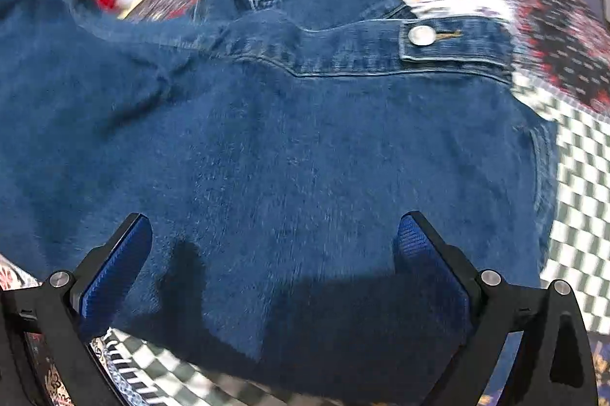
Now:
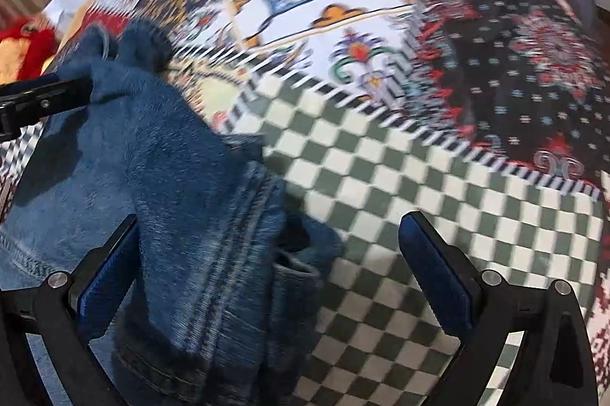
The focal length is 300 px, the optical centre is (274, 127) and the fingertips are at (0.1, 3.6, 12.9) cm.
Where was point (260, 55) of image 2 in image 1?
[427, 8]
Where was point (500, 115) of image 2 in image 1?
[569, 73]
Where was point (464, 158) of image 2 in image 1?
[555, 97]
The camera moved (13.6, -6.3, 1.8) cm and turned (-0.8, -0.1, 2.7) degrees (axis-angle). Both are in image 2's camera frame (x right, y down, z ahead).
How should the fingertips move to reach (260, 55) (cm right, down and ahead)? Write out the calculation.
In image 1: (427, 8)
Lens distortion: too large to triangulate
Depth ≈ 20.3 cm
Right of the camera = (x − centre x) × depth ÷ focal length = (260 − 274) × 20.3 ÷ 300 = -0.9 cm
Down from the camera = (y − centre y) × depth ÷ focal length = (55 − 127) × 20.3 ÷ 300 = -4.9 cm
From the fingertips = (right, down, depth) − fingertips = (-0.9, -4.9, 20.3) − (0.1, 3.6, 12.9) = (-1.0, -8.5, 7.4) cm
Would the fingertips close on that exact spot? no
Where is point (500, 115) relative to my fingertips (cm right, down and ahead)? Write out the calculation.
In image 1: (569, 73)
Lens distortion: too large to triangulate
Depth ≈ 16.5 cm
Right of the camera ≈ 15.7 cm
Down from the camera ≈ -0.8 cm
From the fingertips = (right, down, depth) − fingertips = (15.7, -0.8, 16.5) − (0.1, 3.6, 12.9) = (15.6, -4.4, 3.6) cm
Would the fingertips close on that exact spot? no
